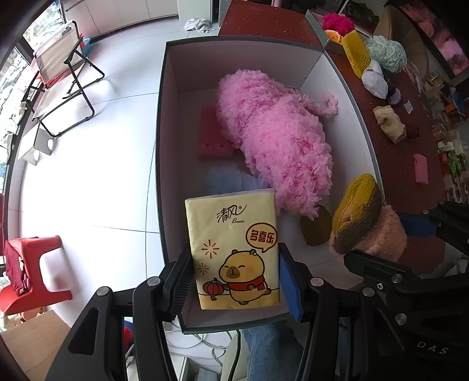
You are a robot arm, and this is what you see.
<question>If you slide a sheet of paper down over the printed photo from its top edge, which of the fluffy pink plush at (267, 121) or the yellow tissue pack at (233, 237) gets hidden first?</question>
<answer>the fluffy pink plush</answer>
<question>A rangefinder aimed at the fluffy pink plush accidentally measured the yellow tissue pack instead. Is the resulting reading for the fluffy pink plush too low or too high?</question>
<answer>too low</answer>
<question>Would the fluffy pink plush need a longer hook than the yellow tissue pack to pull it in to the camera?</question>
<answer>yes</answer>
